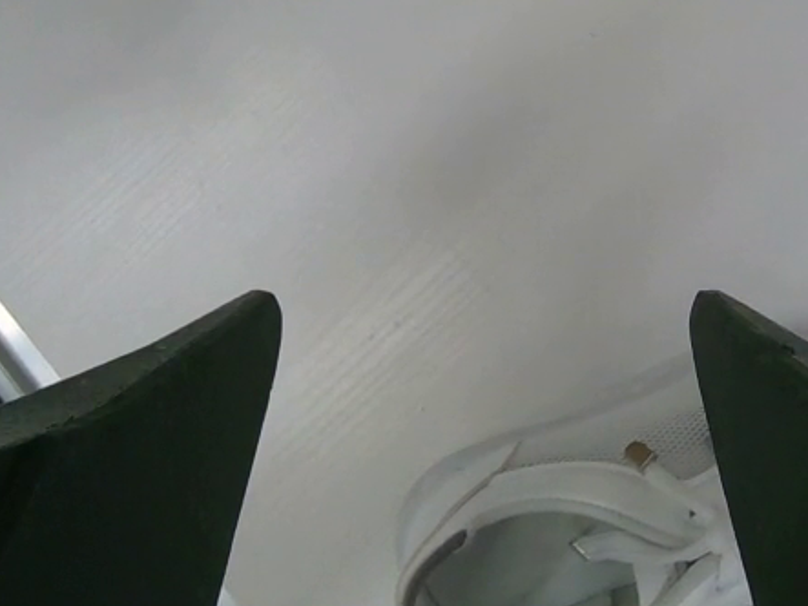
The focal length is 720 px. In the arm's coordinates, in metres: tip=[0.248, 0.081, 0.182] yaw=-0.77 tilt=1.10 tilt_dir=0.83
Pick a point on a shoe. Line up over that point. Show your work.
Shoe: pixel (577, 530)
Where the gripper would land: (503, 350)
Offset right in the image ≈ 0.028 m
Offset up in the image ≈ -0.066 m
Image right, in the arm's axes = (cos(yaw), sin(yaw)) = (cos(-0.77), sin(-0.77)) = (0.718, -0.696)
Image up, in the arm's axes = (-sin(yaw), cos(yaw)) = (0.696, 0.718)
Move = offset right × image right + offset up × image up = 0.028 × (0.718, -0.696) + (-0.066) × (0.696, 0.718) = (-0.026, -0.067) m
Goal = tip + move = (0.248, 0.081) + (-0.026, -0.067) = (0.222, 0.014) m
Length of the move = √((-0.026)² + (-0.067)²) = 0.072 m
Lined up before moving (within 0.02 m)? 0.072 ≥ 0.02, so no
